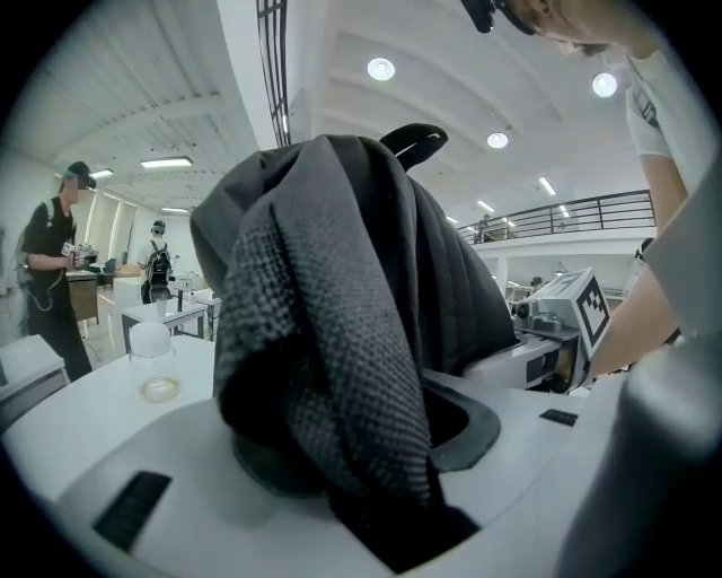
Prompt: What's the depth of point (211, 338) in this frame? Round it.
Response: Estimated at 5 ft.

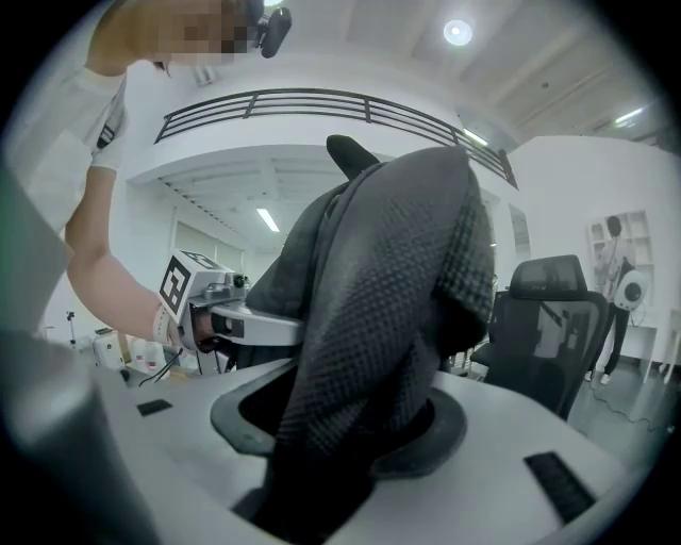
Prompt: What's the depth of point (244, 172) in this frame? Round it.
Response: Estimated at 6 ft.

